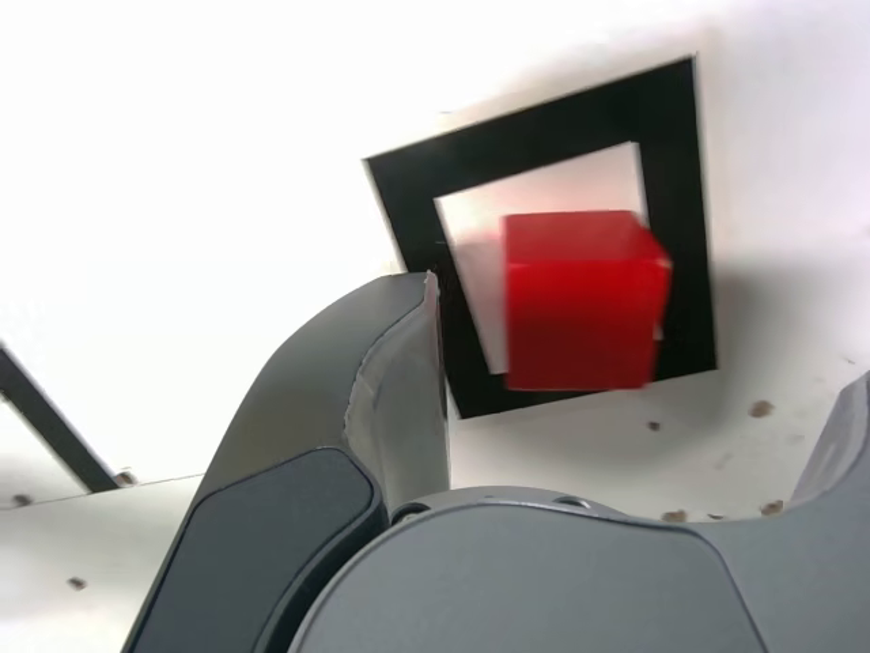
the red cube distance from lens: 13.4 cm.
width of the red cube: 4.0 cm.
